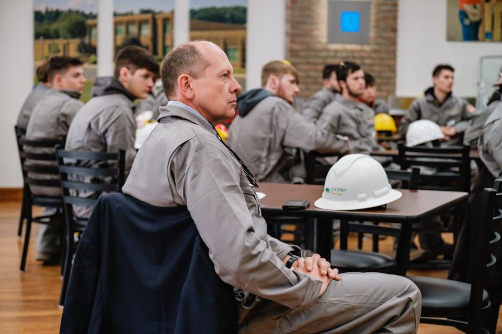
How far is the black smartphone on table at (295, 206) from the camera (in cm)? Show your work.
Endpoints: (282, 205), (309, 205)
Physical size ≈ 10.0 cm
Size in the image = 309 - 282 = 27 px
Focal length ≈ 670 px
Distance from the camera = focal length * physical size / size in the image = 670 * 10.0 / 27 = 248.1 cm
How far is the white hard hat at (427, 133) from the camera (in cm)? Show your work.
Endpoints: (406, 144), (444, 135)
Physical size ≈ 32.1 cm
Size in the image = sqrt((444 - 406)^2 + (144 - 135)^2) = 39 px
Distance from the camera = focal length * physical size / size in the image = 670 * 32.1 / 39 = 551.5 cm
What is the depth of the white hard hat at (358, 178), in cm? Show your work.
Endpoints: (321, 193), (402, 193)
Physical size ≈ 28.9 cm
Size in the image = 402 - 321 = 81 px
Distance from the camera = focal length * physical size / size in the image = 670 * 28.9 / 81 = 239.0 cm
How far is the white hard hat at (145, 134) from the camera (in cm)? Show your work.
Endpoints: (155, 121), (135, 148)
Physical size ≈ 24.0 cm
Size in the image = sqrt((155 - 135)^2 + (148 - 121)^2) = 34 px
Distance from the camera = focal length * physical size / size in the image = 670 * 24.0 / 34 = 472.9 cm
